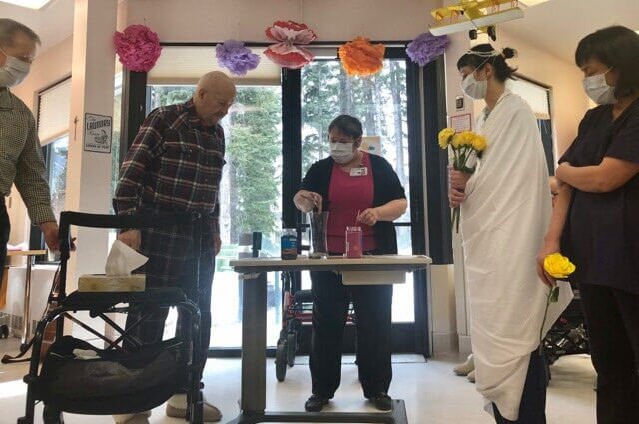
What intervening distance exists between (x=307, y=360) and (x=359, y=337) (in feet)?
4.11

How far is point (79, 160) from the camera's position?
10.9 ft

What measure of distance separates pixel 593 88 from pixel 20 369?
333 cm

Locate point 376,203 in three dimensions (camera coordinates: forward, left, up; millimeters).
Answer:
(2201, -268, 40)

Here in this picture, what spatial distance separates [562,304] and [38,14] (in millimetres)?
4592

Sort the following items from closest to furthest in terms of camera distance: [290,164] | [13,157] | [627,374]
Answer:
[627,374], [13,157], [290,164]

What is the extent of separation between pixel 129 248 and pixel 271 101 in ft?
7.63

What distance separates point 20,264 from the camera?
4281 millimetres

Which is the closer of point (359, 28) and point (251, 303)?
point (251, 303)

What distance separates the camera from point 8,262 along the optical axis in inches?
145

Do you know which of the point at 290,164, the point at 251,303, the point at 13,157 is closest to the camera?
the point at 13,157

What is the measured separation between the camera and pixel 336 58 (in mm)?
3637

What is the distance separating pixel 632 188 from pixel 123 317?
10.8ft

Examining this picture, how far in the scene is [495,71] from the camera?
1.51 metres

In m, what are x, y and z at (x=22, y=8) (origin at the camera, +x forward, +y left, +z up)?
(4.01, 2.53, 1.73)

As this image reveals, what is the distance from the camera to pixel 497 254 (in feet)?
4.50

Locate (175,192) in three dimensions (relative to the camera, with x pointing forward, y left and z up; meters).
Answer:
(1.90, 0.58, 0.08)

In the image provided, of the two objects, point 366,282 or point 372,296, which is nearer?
point 366,282

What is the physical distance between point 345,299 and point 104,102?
2426 mm

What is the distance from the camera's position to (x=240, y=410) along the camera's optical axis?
6.79 ft

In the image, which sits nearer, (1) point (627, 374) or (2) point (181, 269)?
(1) point (627, 374)

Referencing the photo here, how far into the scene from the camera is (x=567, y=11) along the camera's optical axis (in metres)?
3.81

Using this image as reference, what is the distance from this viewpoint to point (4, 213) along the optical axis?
4.81 feet
